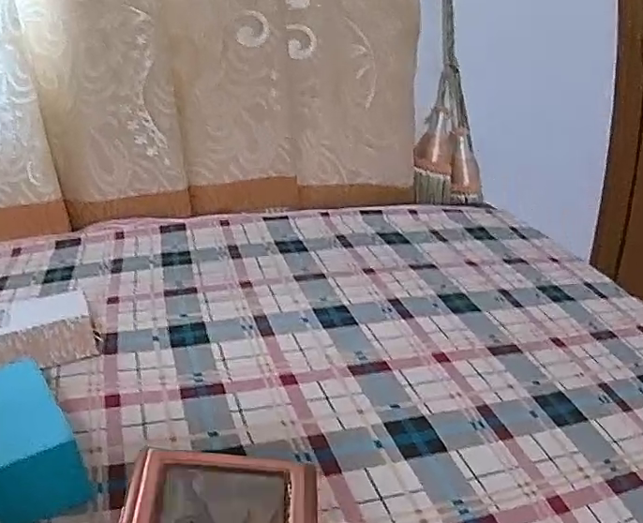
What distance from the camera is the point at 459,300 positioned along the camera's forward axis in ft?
1.20

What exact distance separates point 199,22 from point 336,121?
5.67 inches

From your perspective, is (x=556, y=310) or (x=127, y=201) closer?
(x=556, y=310)

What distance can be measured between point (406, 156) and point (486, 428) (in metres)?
0.33

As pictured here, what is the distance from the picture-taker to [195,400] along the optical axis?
253 millimetres

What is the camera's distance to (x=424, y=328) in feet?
1.08

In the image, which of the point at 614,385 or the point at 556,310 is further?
the point at 556,310

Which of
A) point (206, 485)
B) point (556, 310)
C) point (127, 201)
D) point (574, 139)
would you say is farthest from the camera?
point (574, 139)

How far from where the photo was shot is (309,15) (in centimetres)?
44.2

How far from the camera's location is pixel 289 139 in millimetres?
486

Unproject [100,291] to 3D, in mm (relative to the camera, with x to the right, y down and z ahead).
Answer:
(-142, 17, 353)

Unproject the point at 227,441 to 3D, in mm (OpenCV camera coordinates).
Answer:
(-38, 75, 228)

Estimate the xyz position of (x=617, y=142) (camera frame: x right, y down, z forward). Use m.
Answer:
(0.397, -0.175, 0.690)

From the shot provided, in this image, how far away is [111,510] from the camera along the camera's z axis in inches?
7.35

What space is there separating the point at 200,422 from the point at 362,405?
74mm

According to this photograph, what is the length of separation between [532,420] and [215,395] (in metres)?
0.15

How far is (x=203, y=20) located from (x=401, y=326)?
27.6cm

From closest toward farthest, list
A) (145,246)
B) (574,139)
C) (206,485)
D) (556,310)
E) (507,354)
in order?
(206,485)
(507,354)
(556,310)
(145,246)
(574,139)

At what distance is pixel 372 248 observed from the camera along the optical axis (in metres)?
0.43

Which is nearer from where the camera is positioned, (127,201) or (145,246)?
(145,246)

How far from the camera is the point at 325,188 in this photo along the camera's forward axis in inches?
20.50

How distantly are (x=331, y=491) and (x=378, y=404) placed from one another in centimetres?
6.2

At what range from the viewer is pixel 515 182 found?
25.51 inches
